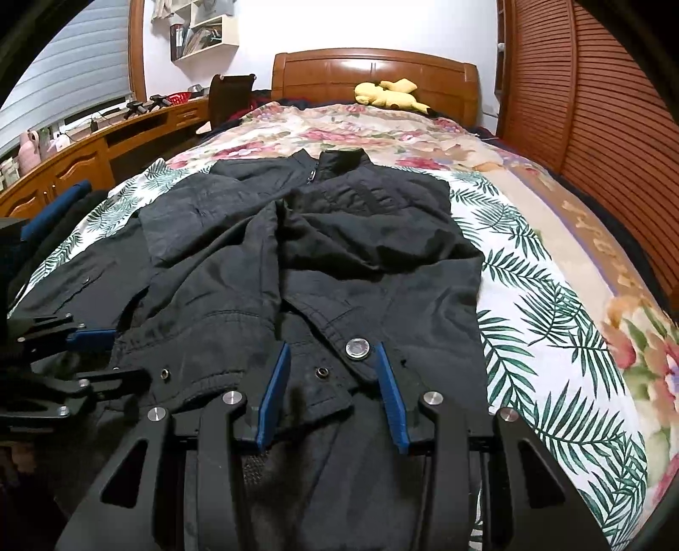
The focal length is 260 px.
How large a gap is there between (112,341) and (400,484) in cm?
22.2

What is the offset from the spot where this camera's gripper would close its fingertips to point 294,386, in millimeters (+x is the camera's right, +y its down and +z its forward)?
(-22, 20, 6)

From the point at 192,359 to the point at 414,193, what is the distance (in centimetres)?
30.7

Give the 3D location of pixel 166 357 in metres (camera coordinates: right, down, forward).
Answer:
(-0.103, 0.045, 0.135)

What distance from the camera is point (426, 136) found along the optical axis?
84.3cm

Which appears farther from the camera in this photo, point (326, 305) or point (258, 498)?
point (326, 305)

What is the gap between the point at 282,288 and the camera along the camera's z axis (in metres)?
0.20

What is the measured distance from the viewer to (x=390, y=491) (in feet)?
0.31

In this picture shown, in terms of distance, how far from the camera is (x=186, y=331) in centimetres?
14.4

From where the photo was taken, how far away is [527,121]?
30.26 inches

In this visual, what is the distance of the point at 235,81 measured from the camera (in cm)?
102.2

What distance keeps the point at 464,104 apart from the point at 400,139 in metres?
1.00

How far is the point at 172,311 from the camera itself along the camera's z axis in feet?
0.50

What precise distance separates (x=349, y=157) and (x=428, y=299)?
0.35 meters

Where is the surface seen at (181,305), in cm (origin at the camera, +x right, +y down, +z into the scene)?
(-10.2, 1.4, 15.6)

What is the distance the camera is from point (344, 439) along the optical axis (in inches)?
4.77

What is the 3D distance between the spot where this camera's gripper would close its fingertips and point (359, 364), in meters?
0.02

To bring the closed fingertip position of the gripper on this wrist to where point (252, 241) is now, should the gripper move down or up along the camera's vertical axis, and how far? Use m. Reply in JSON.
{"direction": "up", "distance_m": 0.071}

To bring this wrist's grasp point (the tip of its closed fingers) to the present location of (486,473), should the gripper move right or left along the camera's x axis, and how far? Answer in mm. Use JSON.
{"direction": "right", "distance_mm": 48}

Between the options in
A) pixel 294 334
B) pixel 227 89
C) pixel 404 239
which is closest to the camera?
pixel 294 334

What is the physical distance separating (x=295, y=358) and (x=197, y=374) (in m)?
0.06

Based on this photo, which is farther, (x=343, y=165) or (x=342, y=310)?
(x=343, y=165)

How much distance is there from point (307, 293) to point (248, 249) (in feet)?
0.19

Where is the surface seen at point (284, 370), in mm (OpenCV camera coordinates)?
(-19, 34, 99)

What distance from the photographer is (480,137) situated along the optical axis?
40.56 inches

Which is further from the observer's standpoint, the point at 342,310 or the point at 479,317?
the point at 479,317

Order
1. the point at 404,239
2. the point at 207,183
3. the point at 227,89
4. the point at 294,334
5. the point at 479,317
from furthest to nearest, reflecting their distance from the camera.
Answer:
the point at 227,89 → the point at 207,183 → the point at 404,239 → the point at 479,317 → the point at 294,334
